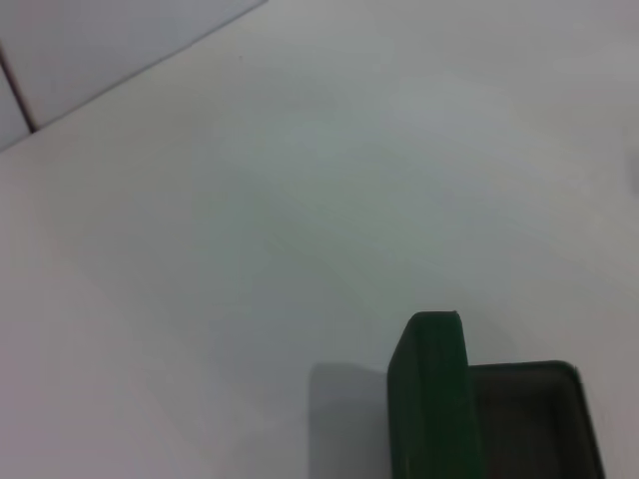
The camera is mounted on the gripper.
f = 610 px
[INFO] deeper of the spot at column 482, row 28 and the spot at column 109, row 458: The spot at column 482, row 28.
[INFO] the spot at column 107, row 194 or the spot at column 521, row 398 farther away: The spot at column 107, row 194.
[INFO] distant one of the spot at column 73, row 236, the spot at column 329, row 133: The spot at column 329, row 133.
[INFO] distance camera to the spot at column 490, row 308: 30.2 centimetres.
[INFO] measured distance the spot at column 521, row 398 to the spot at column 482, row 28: 25.5 centimetres.
